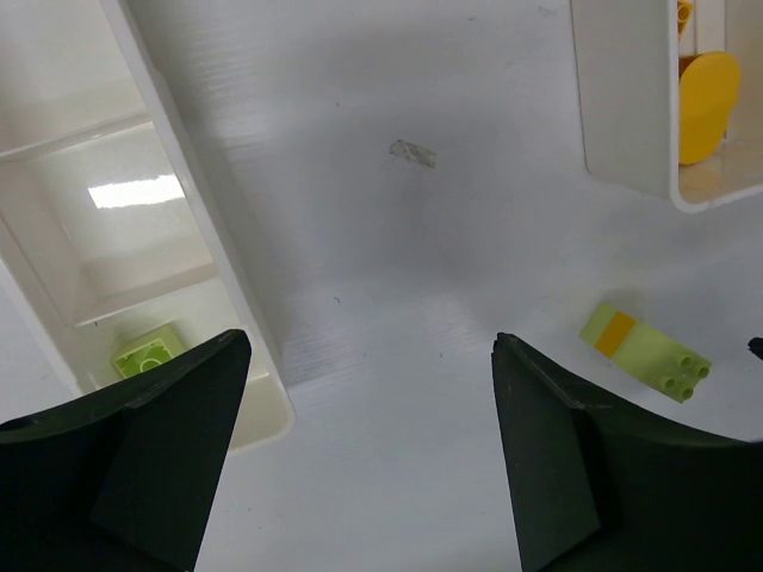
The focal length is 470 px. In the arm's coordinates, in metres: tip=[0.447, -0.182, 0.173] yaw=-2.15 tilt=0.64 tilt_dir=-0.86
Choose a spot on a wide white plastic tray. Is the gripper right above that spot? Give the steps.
Wide white plastic tray: pixel (626, 38)
Where the gripper would land: (322, 251)
Gap right in the image: about 0.149 m
Gap up in the image: about 0.117 m
Image right, in the arm's axes = (cos(yaw), sin(yaw)) = (cos(-2.15), sin(-2.15)) = (-0.547, -0.837)
Image up, in the arm's axes = (-sin(yaw), cos(yaw)) = (0.837, -0.547)
Move = gap right * image right + gap up * image up = 0.149 * (-0.547, -0.837) + 0.117 * (0.837, -0.547) = (0.016, -0.189) m
New position = tip + move = (0.447, -0.182) + (0.016, -0.189) = (0.463, -0.371) m
Distance to move = sqrt(0.016^2 + (-0.189)^2) = 0.190 m
Lined up (within 0.02 m)? 0.190 >= 0.02, so no
